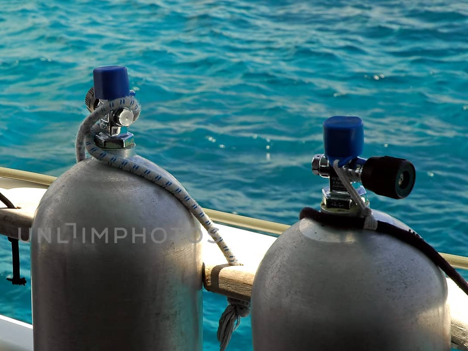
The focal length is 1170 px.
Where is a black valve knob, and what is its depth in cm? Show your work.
Pixel: (389, 177)
Opposite edges: (361, 171), (414, 181)
Size in the image = √((414 − 361)² + (181 − 171)²) = 54 px
Physical size ≈ 4.9 cm
Distance from the camera = focal length × physical size / size in the image = 1170 × 4.9 / 54 = 106.2 cm
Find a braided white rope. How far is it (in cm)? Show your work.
Pixel: (143, 168)
Opposite edges: (87, 116), (239, 264)
Size in the image = √((239 − 87)² + (264 − 116)²) = 212 px
Physical size ≈ 22.5 cm
Distance from the camera = focal length × physical size / size in the image = 1170 × 22.5 / 212 = 124.2 cm
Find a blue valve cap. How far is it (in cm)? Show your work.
Pixel: (343, 139)
Opposite edges: (340, 165), (346, 116)
Size in the image = √((346 − 340)² + (165 − 116)²) = 49 px
Physical size ≈ 4.6 cm
Distance from the camera = focal length × physical size / size in the image = 1170 × 4.6 / 49 = 109.8 cm
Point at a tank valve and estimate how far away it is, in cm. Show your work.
Pixel: (358, 167)
Opposite edges: (324, 145), (405, 197)
Size in the image = √((405 − 324)² + (197 − 145)²) = 96 px
Physical size ≈ 9.0 cm
Distance from the camera = focal length × physical size / size in the image = 1170 × 9.0 / 96 = 109.7 cm
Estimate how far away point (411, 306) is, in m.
1.066
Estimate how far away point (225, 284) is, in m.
1.300
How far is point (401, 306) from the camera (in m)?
1.063
